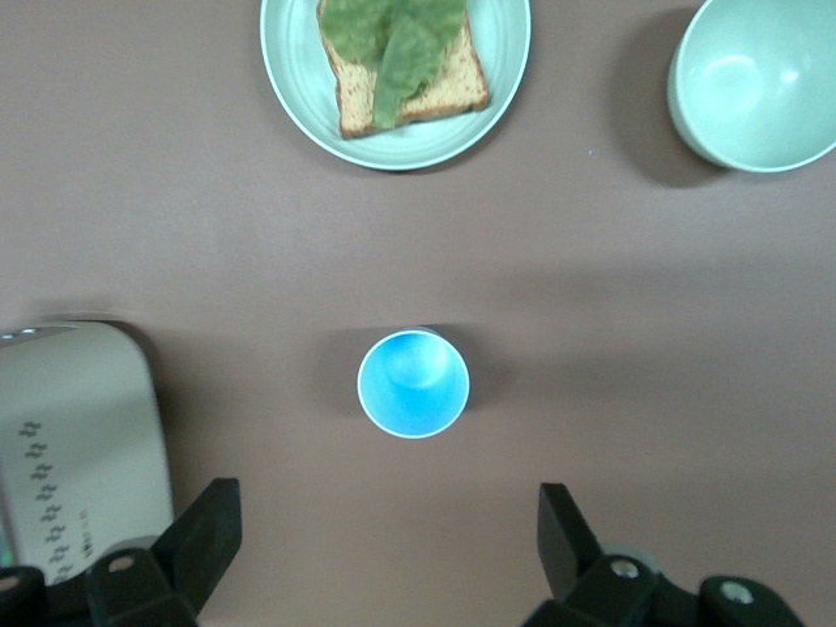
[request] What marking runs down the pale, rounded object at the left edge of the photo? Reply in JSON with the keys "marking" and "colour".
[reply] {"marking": "a line of small repeated shapes", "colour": "dark grey"}
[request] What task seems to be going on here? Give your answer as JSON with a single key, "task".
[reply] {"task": "handling food and dishes on a table, perhaps making a sandwich or setting out a meal"}
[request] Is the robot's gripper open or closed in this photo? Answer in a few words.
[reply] It is open
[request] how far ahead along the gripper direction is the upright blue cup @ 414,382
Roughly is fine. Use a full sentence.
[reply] Looking down the gripper's axis, the fingertips are behind the upright blue cup @ 414,382 by 27 centimetres.
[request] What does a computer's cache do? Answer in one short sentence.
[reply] It keeps often-used data close at hand so it can be reached faster.
